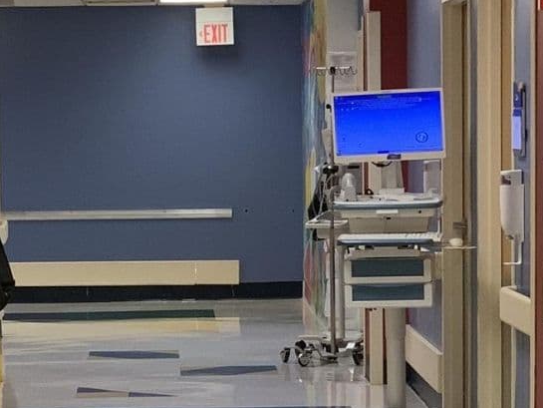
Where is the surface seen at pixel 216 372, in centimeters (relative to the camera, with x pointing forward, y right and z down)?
(1195, -38, 117)

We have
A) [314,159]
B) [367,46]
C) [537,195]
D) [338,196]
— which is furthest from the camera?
[314,159]

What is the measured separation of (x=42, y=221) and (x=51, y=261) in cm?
42

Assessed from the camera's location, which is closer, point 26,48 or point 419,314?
point 419,314

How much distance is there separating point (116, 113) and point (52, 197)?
1.08 m

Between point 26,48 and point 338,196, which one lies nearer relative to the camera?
point 338,196

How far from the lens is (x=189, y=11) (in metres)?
17.7

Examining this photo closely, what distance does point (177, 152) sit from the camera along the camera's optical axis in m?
17.8

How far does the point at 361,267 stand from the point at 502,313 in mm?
898

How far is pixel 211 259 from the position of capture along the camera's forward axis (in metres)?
17.8

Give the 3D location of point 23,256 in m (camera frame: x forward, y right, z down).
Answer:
(17.58, -2.55, 0.54)

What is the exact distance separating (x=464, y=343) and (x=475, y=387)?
61cm

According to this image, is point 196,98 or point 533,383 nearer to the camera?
point 533,383

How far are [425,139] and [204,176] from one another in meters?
8.86

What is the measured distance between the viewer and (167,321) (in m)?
15.6

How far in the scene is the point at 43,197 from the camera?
57.8ft

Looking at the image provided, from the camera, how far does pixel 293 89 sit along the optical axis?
17.8 metres

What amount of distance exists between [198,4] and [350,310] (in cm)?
416

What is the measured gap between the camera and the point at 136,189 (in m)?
17.8

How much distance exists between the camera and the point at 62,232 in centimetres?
1765

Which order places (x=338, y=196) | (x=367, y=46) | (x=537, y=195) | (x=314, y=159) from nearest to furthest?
1. (x=537, y=195)
2. (x=338, y=196)
3. (x=367, y=46)
4. (x=314, y=159)

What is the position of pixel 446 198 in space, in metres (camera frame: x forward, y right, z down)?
(9.56, 0.96, -0.03)

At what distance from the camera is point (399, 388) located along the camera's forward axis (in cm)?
878
